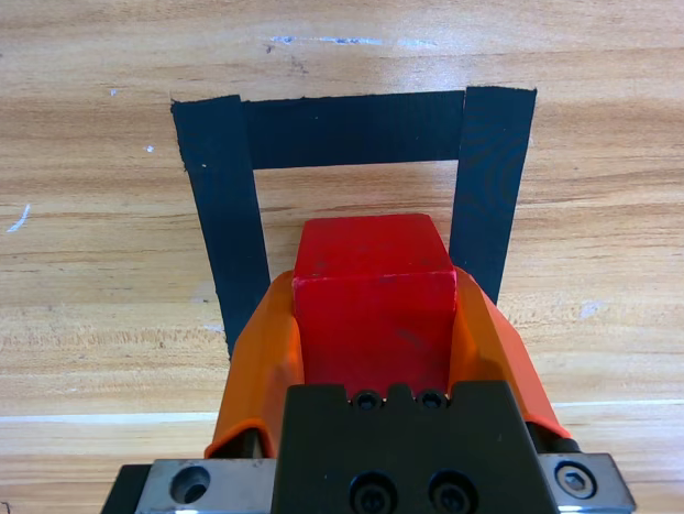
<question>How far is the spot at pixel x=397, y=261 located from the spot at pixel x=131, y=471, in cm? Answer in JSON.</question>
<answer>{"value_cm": 7.1}</answer>
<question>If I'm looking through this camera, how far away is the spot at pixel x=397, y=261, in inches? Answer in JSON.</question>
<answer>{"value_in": 4.2}</answer>
